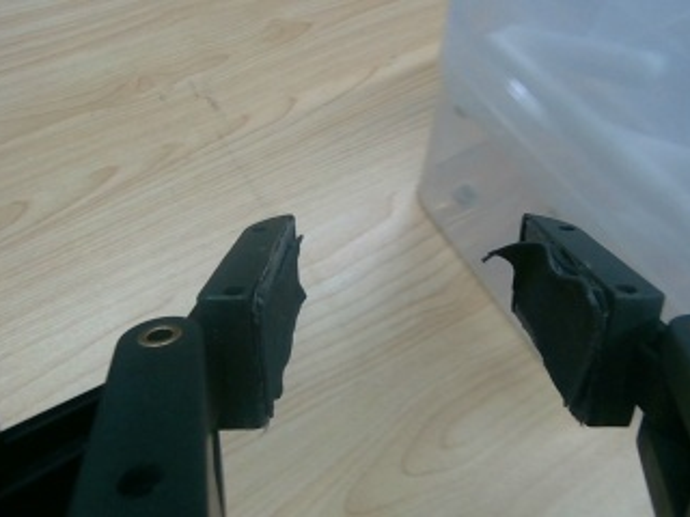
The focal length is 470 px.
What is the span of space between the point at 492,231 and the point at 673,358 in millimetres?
155

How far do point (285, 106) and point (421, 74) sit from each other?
0.322 feet

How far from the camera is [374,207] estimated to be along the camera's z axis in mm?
270

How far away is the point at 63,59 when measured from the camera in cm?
32.1

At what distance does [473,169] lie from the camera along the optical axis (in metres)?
0.209

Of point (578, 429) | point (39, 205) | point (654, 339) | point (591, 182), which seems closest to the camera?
point (654, 339)

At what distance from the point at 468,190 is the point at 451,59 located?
2.38 inches

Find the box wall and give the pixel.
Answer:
(652,138)

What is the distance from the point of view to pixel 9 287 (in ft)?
0.803

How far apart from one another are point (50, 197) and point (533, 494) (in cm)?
29.3

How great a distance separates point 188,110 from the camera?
11.90 inches

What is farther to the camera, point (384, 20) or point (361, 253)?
point (384, 20)

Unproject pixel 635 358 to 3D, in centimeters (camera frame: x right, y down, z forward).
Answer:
(4.9, 1.7, 7.5)

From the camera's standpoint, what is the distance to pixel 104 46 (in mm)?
328

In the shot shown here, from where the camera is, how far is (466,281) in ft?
0.817

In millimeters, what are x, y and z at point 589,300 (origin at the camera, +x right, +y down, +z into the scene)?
(42, 7, 78)

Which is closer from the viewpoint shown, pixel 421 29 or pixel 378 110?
pixel 378 110

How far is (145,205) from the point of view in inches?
10.58
